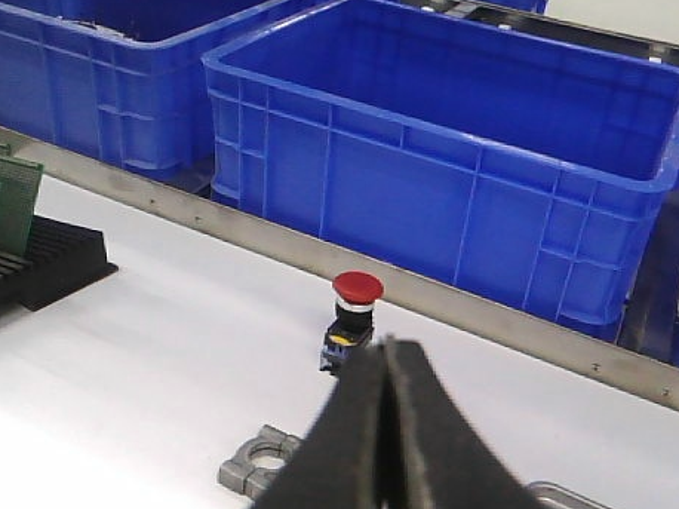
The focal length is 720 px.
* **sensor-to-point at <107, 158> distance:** 759 mm
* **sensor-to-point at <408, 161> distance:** 580 mm
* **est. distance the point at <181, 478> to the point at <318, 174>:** 281 mm
